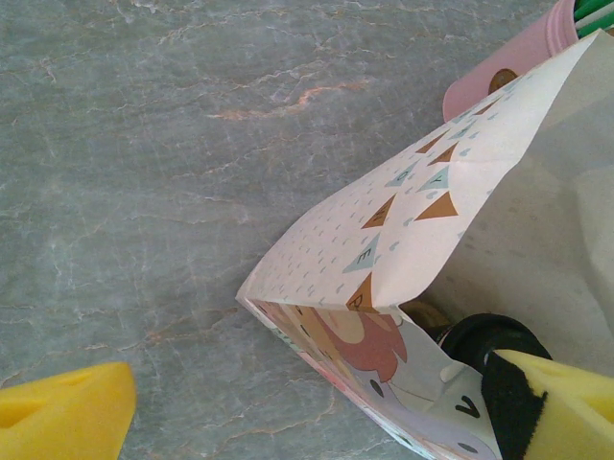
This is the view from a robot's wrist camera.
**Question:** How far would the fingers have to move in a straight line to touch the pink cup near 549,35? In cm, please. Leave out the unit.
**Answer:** 35.6

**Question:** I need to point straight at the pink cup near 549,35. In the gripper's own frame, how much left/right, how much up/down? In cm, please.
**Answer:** right: 19.9 / up: 8.3

